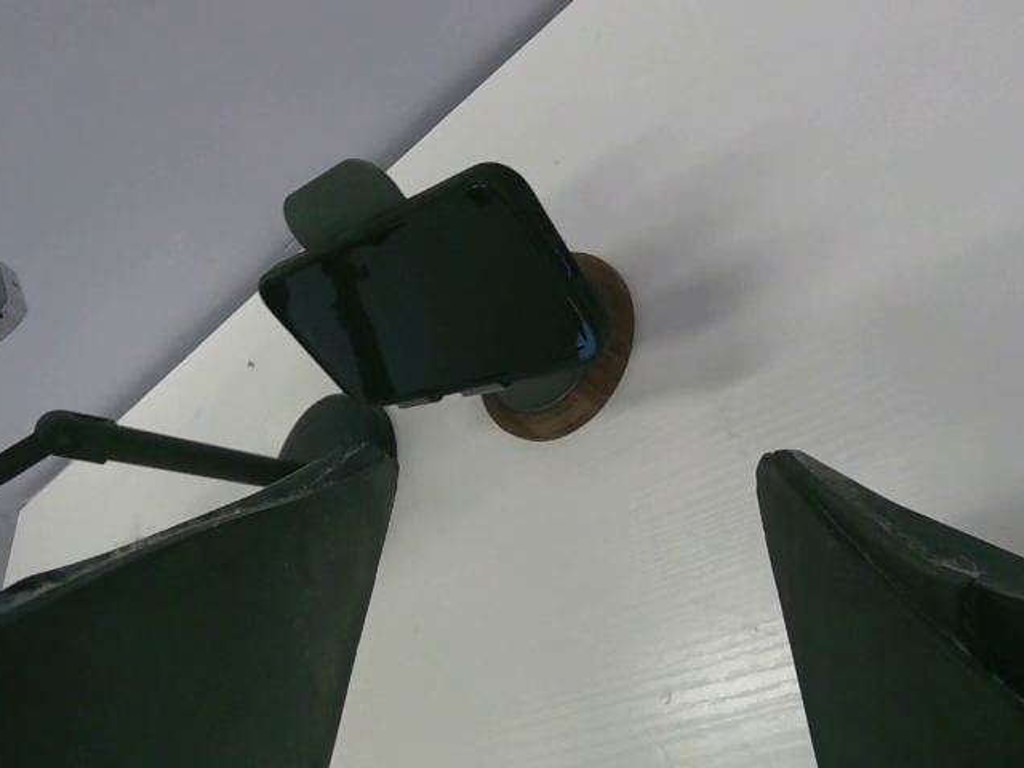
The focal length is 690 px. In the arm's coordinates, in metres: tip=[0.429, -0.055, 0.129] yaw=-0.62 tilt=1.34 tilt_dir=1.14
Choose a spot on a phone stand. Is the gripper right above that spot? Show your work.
Phone stand: at (541, 408)
Going straight down, the gripper lands at: (795, 544)
Gap right in the image ≈ -0.109 m
Gap up in the image ≈ 0.071 m
Image right, in the arm's axes = (cos(yaw), sin(yaw)) = (cos(-0.62), sin(-0.62)) = (0.814, -0.581)
Image up, in the arm's axes = (-sin(yaw), cos(yaw)) = (0.581, 0.814)
Move = gap right × image right + gap up × image up = -0.109 × (0.814, -0.581) + 0.071 × (0.581, 0.814) = (-0.047, 0.121) m
New position = tip + move = (0.429, -0.055) + (-0.047, 0.121) = (0.382, 0.066) m
Length of the move = √((-0.047)² + 0.121²) = 0.130 m
Lined up (within 0.02 m)? 0.130 ≥ 0.02, so no
